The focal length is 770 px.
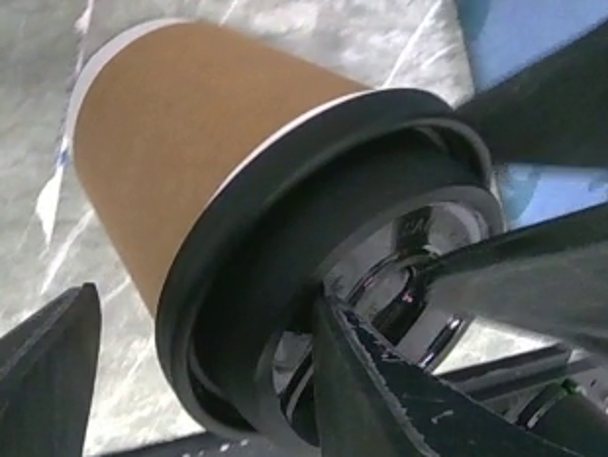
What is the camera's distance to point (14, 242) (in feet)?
0.742

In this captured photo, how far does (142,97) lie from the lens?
0.593ft

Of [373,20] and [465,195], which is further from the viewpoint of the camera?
[373,20]

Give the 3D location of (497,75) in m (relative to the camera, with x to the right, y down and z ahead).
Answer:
(0.075, -0.060, 0.308)

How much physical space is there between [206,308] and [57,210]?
0.104 meters

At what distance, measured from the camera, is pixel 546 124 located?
180 mm

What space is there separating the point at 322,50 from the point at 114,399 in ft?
0.492

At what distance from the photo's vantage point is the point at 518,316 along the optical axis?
0.541ft

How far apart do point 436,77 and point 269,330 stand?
0.624 ft

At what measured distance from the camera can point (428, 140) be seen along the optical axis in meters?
0.159

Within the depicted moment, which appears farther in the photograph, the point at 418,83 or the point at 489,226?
the point at 418,83

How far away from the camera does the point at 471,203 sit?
0.159 meters

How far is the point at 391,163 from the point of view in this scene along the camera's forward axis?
14.8cm

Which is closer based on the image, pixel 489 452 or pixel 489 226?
pixel 489 452

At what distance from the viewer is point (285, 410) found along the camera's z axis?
0.511ft

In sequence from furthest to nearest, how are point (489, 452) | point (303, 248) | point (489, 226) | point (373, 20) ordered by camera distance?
point (373, 20) → point (489, 226) → point (303, 248) → point (489, 452)

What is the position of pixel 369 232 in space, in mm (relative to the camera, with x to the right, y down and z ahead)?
(12, 1, 142)

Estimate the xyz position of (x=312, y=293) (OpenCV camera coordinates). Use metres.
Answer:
(0.001, 0.012, 0.142)

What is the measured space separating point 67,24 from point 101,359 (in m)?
0.125

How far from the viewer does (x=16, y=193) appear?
0.218 meters

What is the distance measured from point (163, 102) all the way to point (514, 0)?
170 mm

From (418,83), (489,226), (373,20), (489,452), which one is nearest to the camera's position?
(489,452)

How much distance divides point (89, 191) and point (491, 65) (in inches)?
6.91
